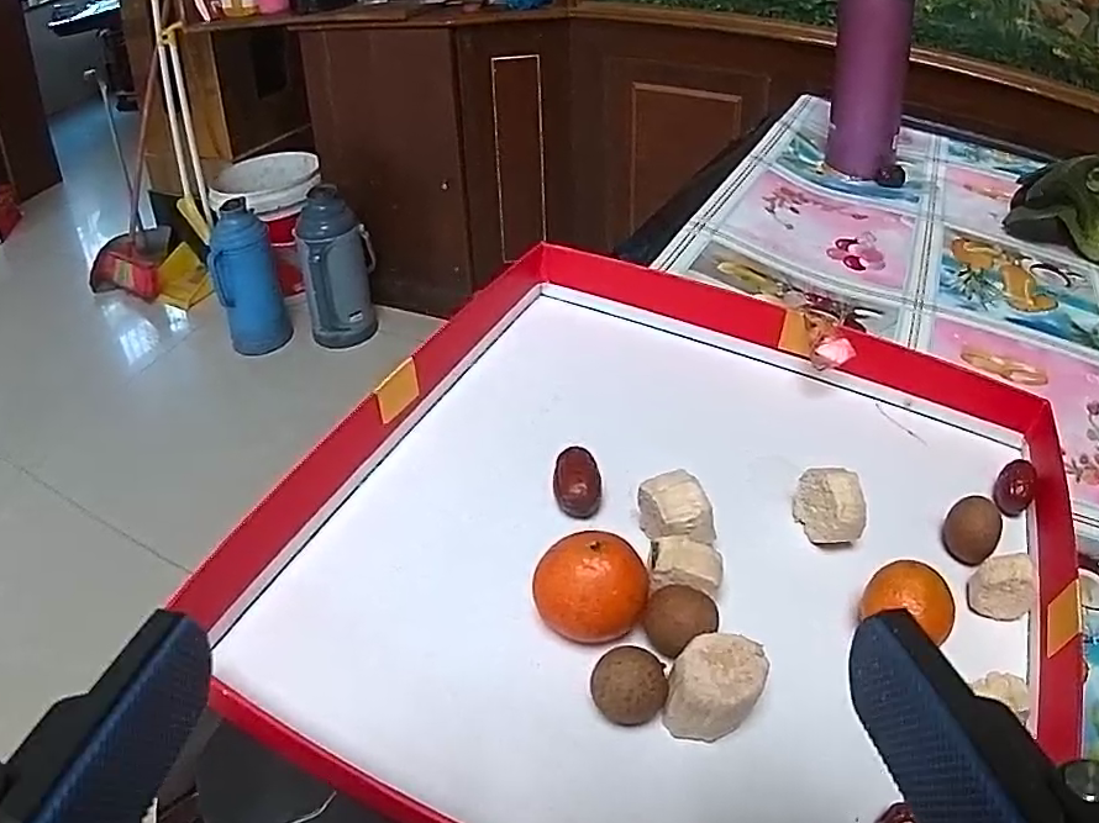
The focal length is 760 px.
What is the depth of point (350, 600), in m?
0.236
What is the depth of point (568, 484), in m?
0.259
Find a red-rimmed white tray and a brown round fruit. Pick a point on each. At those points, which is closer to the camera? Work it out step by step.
Red-rimmed white tray: pixel (380, 644), depth: about 22.3 cm
Brown round fruit: pixel (627, 682), depth: about 19.1 cm
Comparison: 19.1 < 22.3
Answer: brown round fruit
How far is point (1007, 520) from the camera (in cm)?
26.4
